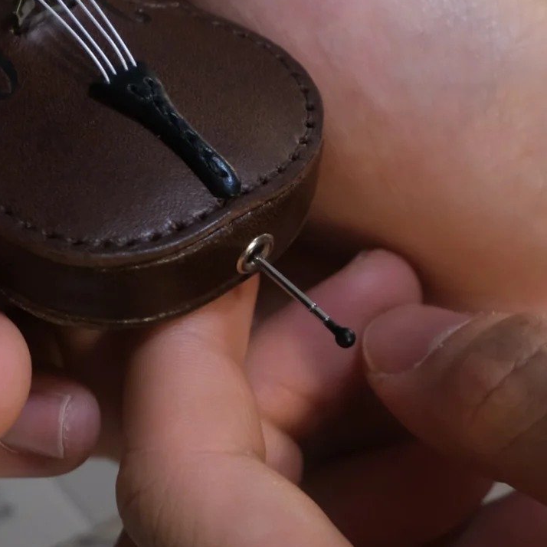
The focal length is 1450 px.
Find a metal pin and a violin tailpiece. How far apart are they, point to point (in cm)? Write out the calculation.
Metal pin: at (268, 270), depth ~ 20.5 cm
Violin tailpiece: at (168, 126), depth ~ 20.1 cm
Offset in the image plane ~ 2.4 cm
Depth offset = 20.5 - 20.1 = 0.4 cm
Distance = sqrt(offset in the image plane**2 + depth offset**2) = sqrt(2.4**2 + 0.4**2) = 2.4 cm
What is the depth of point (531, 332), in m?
0.19
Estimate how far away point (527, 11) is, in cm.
26.0
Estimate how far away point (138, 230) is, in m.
0.19
